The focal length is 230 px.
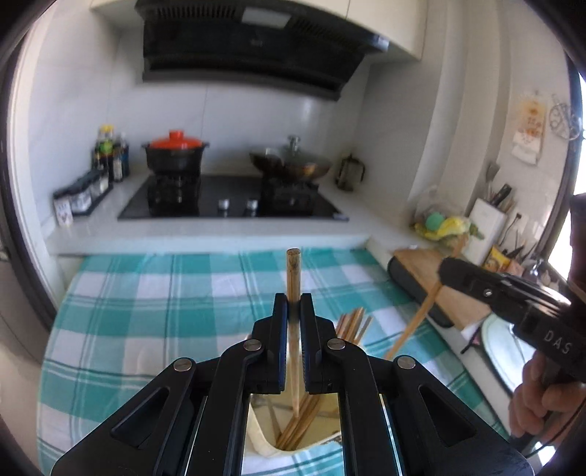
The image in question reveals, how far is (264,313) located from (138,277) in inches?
11.91

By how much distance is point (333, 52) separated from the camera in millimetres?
664

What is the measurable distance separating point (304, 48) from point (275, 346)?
38.60 inches

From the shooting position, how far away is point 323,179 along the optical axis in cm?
119.5

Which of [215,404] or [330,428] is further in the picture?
[330,428]

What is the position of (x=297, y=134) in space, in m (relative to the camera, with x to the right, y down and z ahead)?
(0.031, -0.529, 1.021)

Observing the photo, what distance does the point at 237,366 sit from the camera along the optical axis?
0.216 ft

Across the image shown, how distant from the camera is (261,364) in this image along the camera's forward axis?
7.3 centimetres

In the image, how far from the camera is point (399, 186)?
84.4 centimetres

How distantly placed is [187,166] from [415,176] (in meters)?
0.83

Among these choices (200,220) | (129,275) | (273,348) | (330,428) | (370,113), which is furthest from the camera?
(370,113)

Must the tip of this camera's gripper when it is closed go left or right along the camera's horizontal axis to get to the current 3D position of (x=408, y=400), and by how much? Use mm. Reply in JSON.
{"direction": "right", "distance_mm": 33}

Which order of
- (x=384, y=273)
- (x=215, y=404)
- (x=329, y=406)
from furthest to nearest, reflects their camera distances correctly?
(x=384, y=273) → (x=329, y=406) → (x=215, y=404)

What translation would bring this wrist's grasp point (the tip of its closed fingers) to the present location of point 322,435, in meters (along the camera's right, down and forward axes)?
(0.047, 0.251, 0.112)

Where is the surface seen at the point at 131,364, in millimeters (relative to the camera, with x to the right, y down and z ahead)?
(-264, 203, 264)

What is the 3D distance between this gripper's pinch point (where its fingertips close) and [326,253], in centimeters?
54.1

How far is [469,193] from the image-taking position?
0.68 m

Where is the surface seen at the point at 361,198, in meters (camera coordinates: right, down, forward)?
(0.346, -0.219, 1.069)

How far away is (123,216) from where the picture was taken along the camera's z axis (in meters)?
0.52

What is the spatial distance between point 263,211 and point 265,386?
0.66 metres

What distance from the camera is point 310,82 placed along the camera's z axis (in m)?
0.82

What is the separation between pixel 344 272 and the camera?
0.61m

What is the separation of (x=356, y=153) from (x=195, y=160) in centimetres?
80.5

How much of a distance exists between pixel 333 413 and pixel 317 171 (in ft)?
2.32

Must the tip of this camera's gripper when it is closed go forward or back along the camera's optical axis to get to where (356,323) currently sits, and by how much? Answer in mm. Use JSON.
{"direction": "forward", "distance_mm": 147}

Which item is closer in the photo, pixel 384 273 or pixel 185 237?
pixel 185 237

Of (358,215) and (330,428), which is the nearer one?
(330,428)
